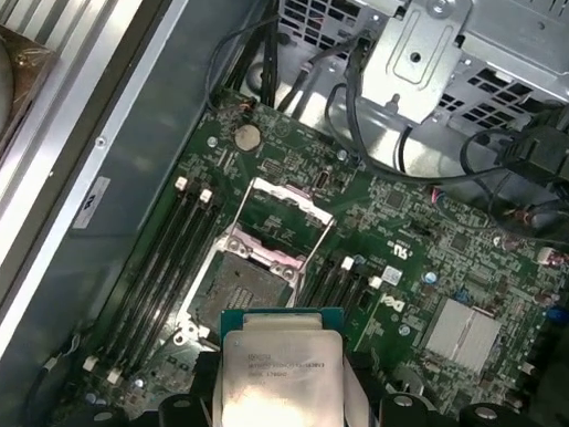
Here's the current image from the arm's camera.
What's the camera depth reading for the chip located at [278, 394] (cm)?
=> Around 15.6 cm
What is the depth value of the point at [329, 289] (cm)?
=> Around 33.2 cm
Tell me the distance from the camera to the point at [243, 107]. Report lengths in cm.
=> Around 32.6 cm
